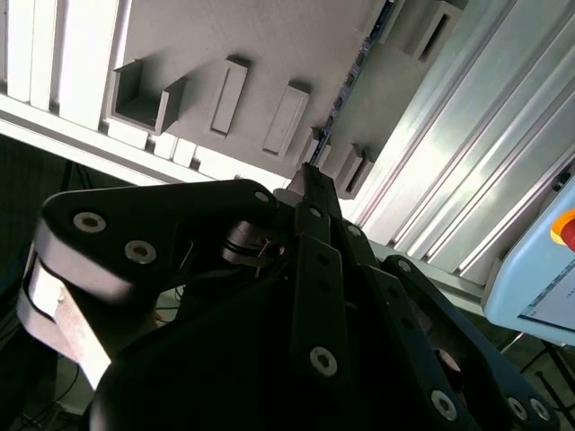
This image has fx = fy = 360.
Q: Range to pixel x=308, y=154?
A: 26.9 centimetres
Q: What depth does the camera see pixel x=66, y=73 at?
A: 27.0 centimetres
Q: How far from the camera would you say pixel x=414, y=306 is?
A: 10.9 centimetres
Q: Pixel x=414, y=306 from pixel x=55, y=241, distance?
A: 9.7 centimetres
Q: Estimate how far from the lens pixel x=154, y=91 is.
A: 26.9 centimetres
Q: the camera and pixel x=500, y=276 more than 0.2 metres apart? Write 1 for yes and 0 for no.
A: 1
